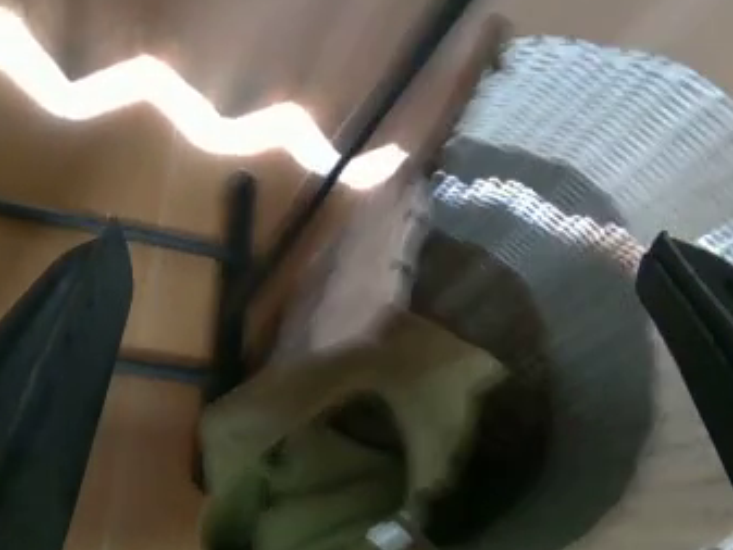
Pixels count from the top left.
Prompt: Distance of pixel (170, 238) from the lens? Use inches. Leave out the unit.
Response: 34

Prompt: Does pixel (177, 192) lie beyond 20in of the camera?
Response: yes

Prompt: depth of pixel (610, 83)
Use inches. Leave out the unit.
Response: 28

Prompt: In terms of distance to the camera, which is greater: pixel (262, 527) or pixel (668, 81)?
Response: pixel (668, 81)

